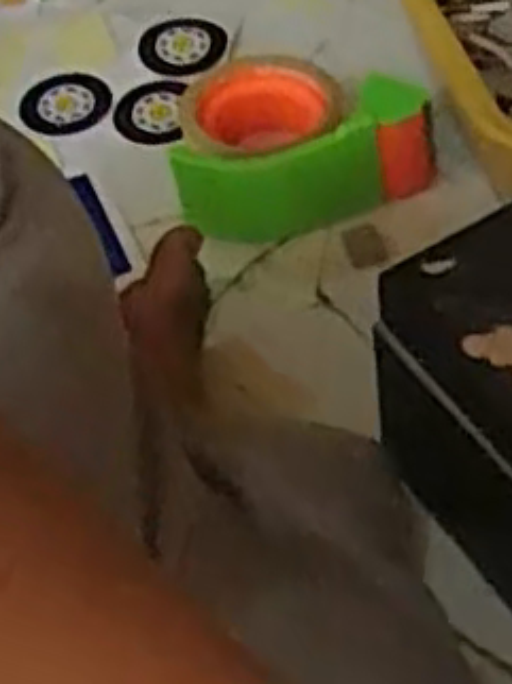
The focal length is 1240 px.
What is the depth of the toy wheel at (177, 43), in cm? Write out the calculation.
Edge pixels: (137, 46), (227, 46)
Actual size: about 5.9 cm
Apparent size = 227 - 137 = 90 px
Distance from the camera = focal length * actual size / apparent size = 1240 * 5.9 / 90 = 81.3 cm
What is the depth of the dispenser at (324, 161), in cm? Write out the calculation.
Edge pixels: (169, 151), (434, 151)
Actual size: about 15.4 cm
Apparent size = 434 - 169 = 265 px
Distance from the camera = focal length * actual size / apparent size = 1240 * 15.4 / 265 = 72.1 cm
